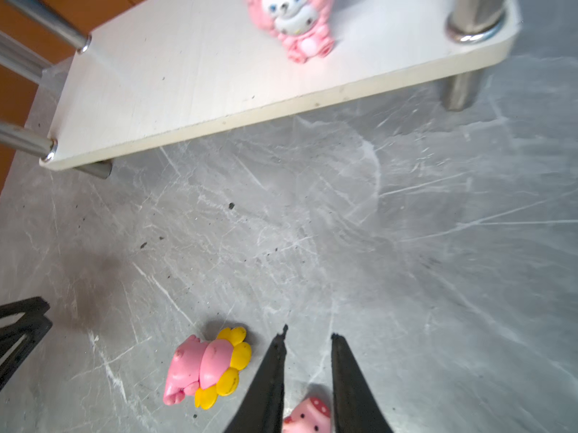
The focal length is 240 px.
fingers-to-pink toy seen at [307, 416] vertical offset, gripper frame: Down: 0.108 meters
the pink toy seen at [307, 416] side-to-side offset from the jaws: Right: 0.001 meters
sensor-to-pink toy seen at [307, 416] distance: 0.168 meters
